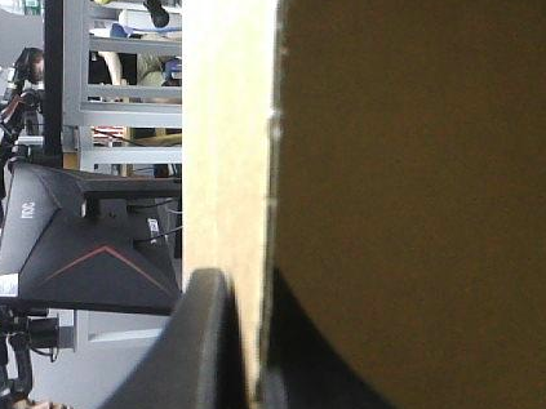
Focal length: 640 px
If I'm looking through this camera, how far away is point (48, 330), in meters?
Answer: Somewhere near 2.042 m.
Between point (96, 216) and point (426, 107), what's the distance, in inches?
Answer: That's roughly 50.8 in.
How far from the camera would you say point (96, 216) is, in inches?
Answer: Estimated at 55.7 in.
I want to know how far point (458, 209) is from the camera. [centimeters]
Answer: It's 20.3 cm away.
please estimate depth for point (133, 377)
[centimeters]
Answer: The depth is 8.1 cm.
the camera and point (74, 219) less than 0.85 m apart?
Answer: No
